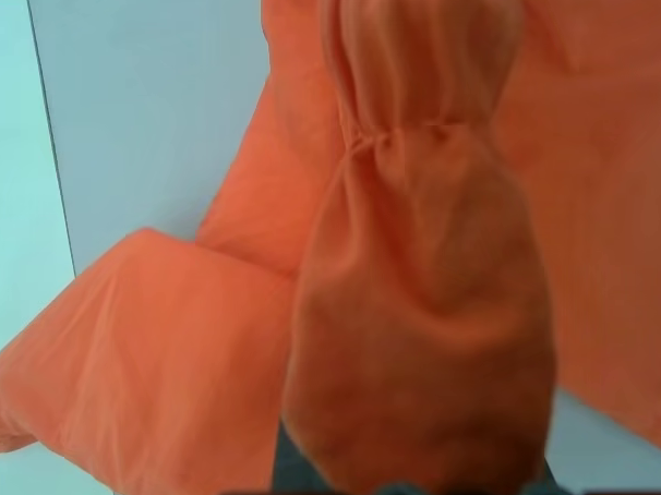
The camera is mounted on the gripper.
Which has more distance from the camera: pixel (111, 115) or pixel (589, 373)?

pixel (111, 115)

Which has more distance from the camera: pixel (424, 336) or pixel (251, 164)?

pixel (251, 164)

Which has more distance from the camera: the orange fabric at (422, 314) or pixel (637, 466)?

pixel (637, 466)

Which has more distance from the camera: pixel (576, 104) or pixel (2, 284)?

pixel (2, 284)

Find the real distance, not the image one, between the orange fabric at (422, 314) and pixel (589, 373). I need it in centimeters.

13.9 centimeters

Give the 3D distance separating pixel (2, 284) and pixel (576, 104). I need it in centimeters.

31.6 centimeters

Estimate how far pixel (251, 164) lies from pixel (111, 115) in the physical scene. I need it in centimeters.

10.4 centimeters

